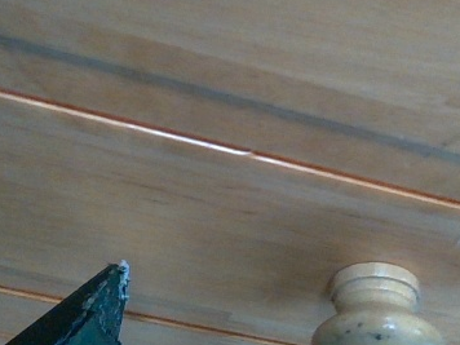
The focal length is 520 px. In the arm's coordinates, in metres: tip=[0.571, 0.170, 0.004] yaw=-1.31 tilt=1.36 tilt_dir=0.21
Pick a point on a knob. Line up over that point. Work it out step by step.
Knob: pixel (377, 335)
Where the gripper would land: (325, 278)
Gap right in the image ≈ 0.010 m
Gap up in the image ≈ -0.011 m
Image right, in the arm's axes = (cos(yaw), sin(yaw)) = (cos(-1.31), sin(-1.31)) = (0.258, -0.966)
Image up, in the arm's axes = (-sin(yaw), cos(yaw)) = (0.966, 0.258)
Move = gap right × image right + gap up × image up = 0.010 × (0.258, -0.966) + (-0.011) × (0.966, 0.258) = (-0.008, -0.012) m
Goal = tip + move = (0.571, 0.170) + (-0.008, -0.012) = (0.563, 0.158) m
Distance to move = √((-0.008)² + (-0.012)²) = 0.014 m
Lined up before moving (within 0.02 m)? 0.014 < 0.02, so yes
